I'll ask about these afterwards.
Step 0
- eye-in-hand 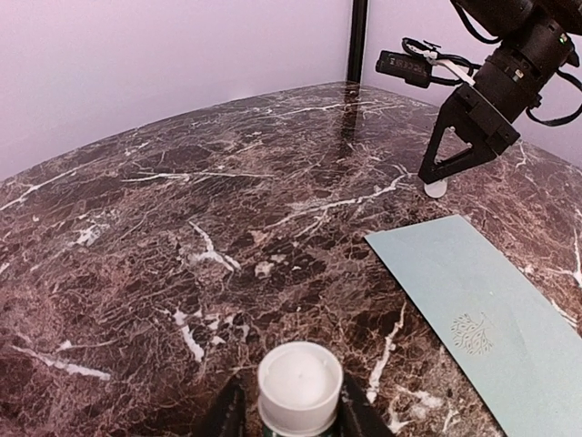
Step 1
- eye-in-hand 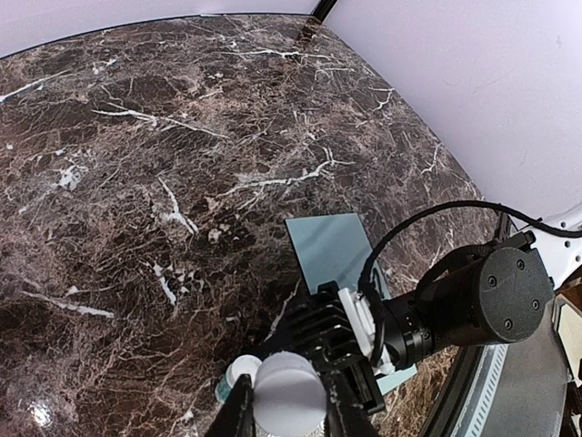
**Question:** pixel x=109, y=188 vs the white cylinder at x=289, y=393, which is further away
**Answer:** pixel x=109, y=188

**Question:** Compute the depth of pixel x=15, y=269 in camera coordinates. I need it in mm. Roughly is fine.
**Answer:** 194

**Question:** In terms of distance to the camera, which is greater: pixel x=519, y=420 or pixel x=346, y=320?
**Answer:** pixel x=519, y=420

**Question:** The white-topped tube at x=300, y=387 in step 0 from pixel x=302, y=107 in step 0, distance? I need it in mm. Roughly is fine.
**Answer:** 513

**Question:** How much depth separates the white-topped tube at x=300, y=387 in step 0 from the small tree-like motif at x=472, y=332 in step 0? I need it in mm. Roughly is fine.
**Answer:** 95

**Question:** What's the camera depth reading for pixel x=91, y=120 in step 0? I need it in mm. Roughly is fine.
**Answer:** 418

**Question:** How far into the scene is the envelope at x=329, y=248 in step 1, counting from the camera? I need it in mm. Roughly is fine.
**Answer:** 354

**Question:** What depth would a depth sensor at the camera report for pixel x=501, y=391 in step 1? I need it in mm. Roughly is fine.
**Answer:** 379

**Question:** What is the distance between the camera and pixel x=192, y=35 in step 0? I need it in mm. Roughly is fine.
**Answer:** 472

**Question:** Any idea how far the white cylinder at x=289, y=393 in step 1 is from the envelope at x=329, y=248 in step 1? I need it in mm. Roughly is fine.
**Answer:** 279

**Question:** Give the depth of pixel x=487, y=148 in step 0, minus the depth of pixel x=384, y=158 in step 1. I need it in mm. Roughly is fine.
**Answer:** -276

